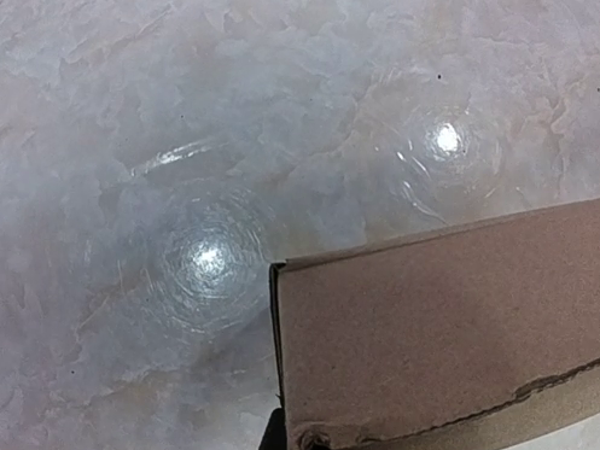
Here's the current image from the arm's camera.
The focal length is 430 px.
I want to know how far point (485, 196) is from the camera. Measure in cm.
21.7 cm
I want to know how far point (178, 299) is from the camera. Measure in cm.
20.3 cm
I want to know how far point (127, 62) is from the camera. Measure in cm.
23.0 cm
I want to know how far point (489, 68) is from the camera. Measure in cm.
23.4 cm
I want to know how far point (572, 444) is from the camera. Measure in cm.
18.9 cm
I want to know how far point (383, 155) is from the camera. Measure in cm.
22.0 cm
